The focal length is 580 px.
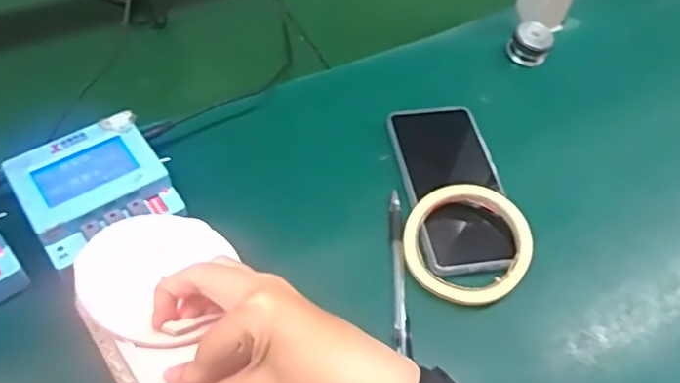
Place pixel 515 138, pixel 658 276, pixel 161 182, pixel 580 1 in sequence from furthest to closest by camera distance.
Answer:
1. pixel 580 1
2. pixel 515 138
3. pixel 658 276
4. pixel 161 182

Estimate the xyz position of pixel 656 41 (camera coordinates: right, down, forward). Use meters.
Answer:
(0.336, -0.159, 0.653)

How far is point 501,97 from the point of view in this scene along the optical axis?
59.8cm

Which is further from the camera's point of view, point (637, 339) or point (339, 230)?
point (339, 230)

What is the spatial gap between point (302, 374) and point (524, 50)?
1.450 ft

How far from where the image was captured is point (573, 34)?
64.4 centimetres

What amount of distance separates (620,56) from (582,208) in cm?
20.3

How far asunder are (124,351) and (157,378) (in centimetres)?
2.8

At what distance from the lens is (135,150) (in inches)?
17.29

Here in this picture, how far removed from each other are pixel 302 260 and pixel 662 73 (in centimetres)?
42.7

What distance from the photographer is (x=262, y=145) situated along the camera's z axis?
534 mm

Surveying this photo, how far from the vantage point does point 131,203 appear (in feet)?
1.379

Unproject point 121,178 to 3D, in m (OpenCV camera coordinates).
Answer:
(-0.162, -0.009, 0.421)

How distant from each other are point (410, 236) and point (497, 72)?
0.786ft

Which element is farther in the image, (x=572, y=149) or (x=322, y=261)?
(x=572, y=149)

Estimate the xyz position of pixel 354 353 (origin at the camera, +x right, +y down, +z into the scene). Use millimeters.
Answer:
(7, 85, 301)

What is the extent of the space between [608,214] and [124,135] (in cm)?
42.4

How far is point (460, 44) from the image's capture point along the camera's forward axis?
61.2 cm

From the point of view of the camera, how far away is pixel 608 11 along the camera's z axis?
2.206ft

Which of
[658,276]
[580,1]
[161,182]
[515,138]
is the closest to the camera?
[161,182]

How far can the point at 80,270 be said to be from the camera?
35.4 centimetres

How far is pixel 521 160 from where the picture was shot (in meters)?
0.556
